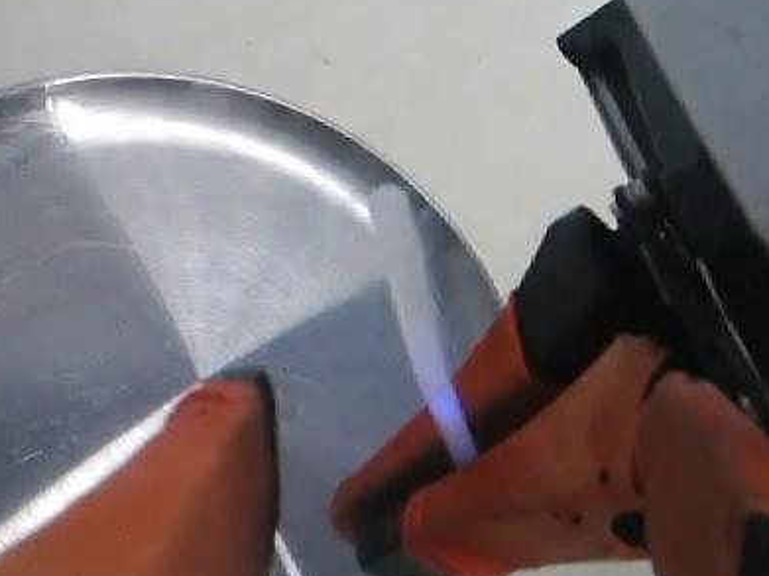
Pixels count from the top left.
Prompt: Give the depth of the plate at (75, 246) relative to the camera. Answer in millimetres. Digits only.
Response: 352

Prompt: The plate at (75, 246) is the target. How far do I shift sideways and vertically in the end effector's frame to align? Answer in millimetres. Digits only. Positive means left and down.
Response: 140, 74

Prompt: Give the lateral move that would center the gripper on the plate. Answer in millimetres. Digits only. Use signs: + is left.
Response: 140

